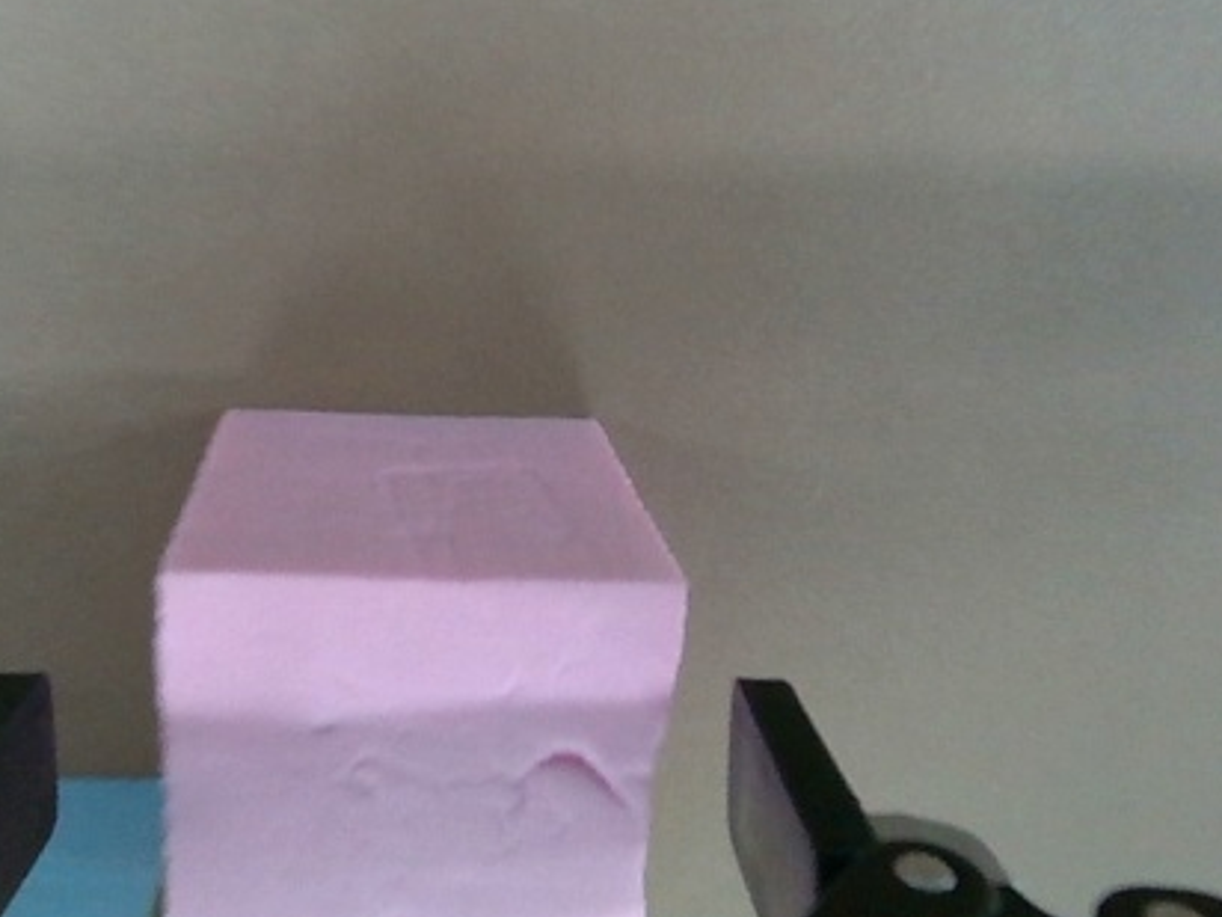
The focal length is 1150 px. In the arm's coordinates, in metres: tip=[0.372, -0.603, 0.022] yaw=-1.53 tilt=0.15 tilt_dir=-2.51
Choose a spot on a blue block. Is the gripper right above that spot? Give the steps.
Blue block: pixel (84, 891)
Spot straight below the gripper: (390, 744)
Offset right in the picture ≈ -0.048 m
Offset up in the picture ≈ -0.027 m
Picture right, in the arm's axes = (cos(yaw), sin(yaw)) = (cos(-1.53), sin(-1.53)) = (0.041, -0.999)
Picture up, in the arm's axes = (-sin(yaw), cos(yaw)) = (0.999, 0.041)
Move = offset right × picture right + offset up × picture up = -0.048 × (0.041, -0.999) + (-0.027) × (0.999, 0.041) = (-0.029, 0.047) m
Goal = tip + move = (0.372, -0.603) + (-0.029, 0.047) = (0.343, -0.556) m
Length of the move = √((-0.029)² + 0.047²) = 0.055 m
Lined up (within 0.02 m)? 0.055 ≥ 0.02, so no
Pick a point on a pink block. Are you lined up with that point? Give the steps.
Pink block: pixel (410, 725)
Spot straight below the gripper: (390, 744)
Offset right in the picture ≈ 0.002 m
Offset up in the picture ≈ 0.026 m
Picture right, in the arm's axes = (cos(yaw), sin(yaw)) = (cos(-1.53), sin(-1.53)) = (0.041, -0.999)
Picture up, in the arm's axes = (-sin(yaw), cos(yaw)) = (0.999, 0.041)
Move = offset right × picture right + offset up × picture up = 0.002 × (0.041, -0.999) + 0.026 × (0.999, 0.041) = (0.026, -0.001) m
Goal = tip + move = (0.372, -0.603) + (0.026, -0.001) = (0.398, -0.604) m
Length of the move = √(0.026² + (-0.001)²) = 0.026 m
Lined up (within 0.02 m)? 0.026 ≥ 0.02, so no
